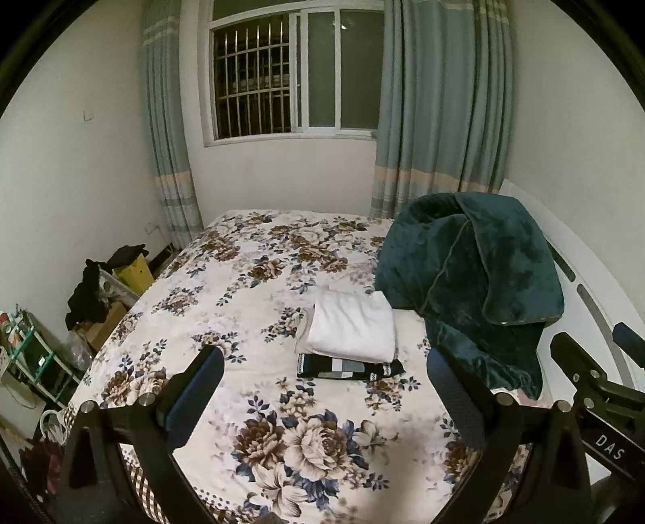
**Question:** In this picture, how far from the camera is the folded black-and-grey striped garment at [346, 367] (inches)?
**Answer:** I'd say 27.2 inches.

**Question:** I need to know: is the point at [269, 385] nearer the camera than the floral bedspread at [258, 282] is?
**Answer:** yes

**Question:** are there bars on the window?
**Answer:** yes, you can see bars through the left part of the window.

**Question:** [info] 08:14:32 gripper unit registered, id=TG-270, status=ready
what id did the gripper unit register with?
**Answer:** it registered with the id TG-270.

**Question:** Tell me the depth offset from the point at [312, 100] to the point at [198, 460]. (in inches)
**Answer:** Something like -39.4 inches.

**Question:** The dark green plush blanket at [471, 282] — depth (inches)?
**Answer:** I'd say 33.0 inches.

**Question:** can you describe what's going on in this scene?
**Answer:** it's a bedroom seen past black robot grippers, with a bed covered in a flower-patterned sheet. some folded fabric sits in the middle of the bed and a plush dark green blanket is heaped near the headboard. behind the bed there's a window with long curtains, and some clutter is piled on the left side of the room.

